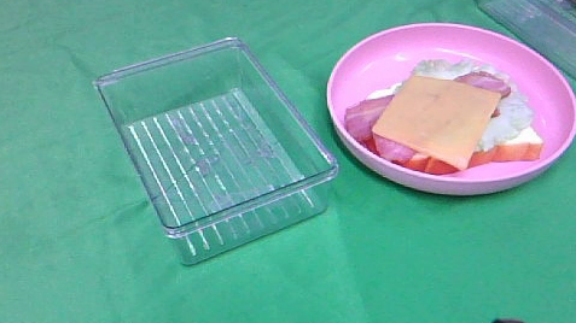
What's the 3D distance the cheese slice at pixel (437,117) to the plate at pixel (382,60) in centimeters?
11.0
Let's figure out how wide the cheese slice at pixel (437,117) is. Give it in centimeters.
7.9
Which is at less depth: the cheese slice at pixel (437,117) or the plate at pixel (382,60)?
cheese slice
